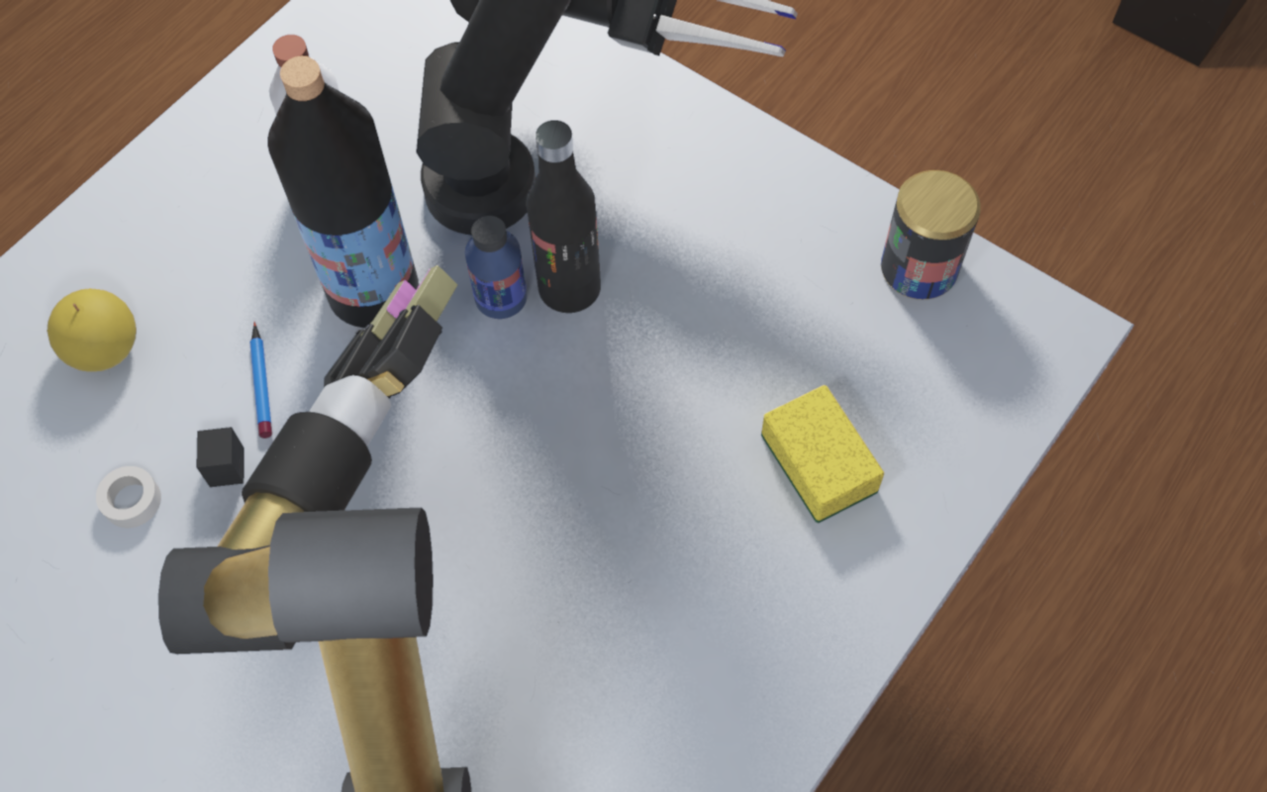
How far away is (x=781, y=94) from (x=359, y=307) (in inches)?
45.78

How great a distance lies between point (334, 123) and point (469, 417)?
12.05 inches

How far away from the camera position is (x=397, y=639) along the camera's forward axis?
2.607 feet

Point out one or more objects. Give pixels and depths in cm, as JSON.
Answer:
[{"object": "sponge", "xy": [822, 453], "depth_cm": 121.9}]

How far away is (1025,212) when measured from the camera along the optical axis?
2.16 metres

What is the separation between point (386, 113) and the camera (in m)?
1.45

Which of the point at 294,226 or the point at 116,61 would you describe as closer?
the point at 294,226

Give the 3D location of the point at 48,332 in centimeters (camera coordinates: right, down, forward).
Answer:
(-52.3, -5.7, 127.0)

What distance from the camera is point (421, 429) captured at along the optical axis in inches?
50.42

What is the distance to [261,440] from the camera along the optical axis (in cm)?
127.8

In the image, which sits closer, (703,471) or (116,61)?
(703,471)

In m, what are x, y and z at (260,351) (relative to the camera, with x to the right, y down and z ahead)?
(-0.344, -0.041, 1.307)

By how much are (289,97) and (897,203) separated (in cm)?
52.9

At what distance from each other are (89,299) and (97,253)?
0.396 feet

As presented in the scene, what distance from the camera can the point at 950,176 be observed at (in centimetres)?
126.6

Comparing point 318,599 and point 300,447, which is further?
point 300,447

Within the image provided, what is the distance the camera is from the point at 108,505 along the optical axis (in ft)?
4.04

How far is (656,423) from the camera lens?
1.28 meters
